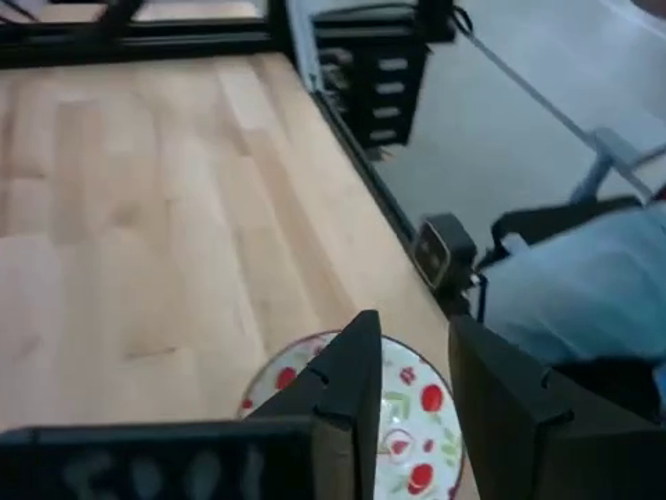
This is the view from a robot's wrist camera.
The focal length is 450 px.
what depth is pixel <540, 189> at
That's 179.0 cm.

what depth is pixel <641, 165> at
That's 69.4 cm.

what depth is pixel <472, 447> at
That's 8.5 cm.

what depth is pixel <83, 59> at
That's 56.2 cm.

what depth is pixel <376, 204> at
That's 43.7 cm.

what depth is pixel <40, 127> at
That's 47.8 cm.

